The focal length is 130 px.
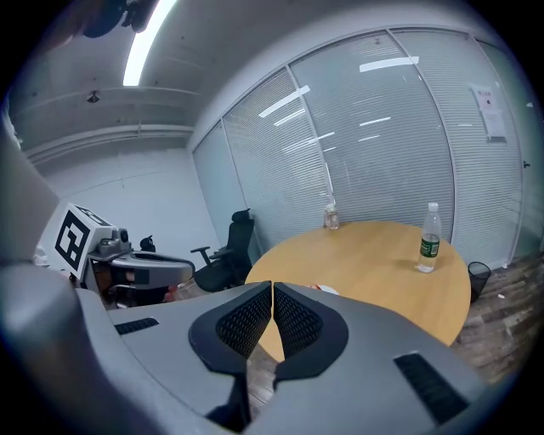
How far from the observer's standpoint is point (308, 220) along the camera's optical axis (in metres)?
1.234

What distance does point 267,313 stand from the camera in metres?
0.094

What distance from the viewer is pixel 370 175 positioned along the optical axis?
0.822 m

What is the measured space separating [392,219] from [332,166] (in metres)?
0.644

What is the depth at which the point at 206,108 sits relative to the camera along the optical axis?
63.99 inches

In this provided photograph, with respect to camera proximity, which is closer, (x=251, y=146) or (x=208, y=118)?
(x=251, y=146)

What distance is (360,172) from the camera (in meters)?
0.858

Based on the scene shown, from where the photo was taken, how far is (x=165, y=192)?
1.847 metres

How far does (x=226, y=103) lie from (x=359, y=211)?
6.912 feet

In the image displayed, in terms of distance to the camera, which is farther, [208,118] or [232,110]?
[208,118]

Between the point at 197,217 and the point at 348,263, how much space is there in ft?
7.927

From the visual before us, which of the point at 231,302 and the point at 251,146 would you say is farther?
the point at 251,146

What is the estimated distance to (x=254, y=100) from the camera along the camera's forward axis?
1.163 meters

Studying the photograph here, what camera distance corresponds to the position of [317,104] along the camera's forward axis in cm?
86.2

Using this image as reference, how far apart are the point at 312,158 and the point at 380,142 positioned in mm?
566

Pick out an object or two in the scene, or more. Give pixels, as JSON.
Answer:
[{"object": "plate", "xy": [327, 290]}]

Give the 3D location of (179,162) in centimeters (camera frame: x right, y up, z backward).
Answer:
(-179.1, 107.2, -205.2)

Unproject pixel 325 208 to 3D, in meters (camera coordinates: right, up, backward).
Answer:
(0.376, 0.068, -0.869)
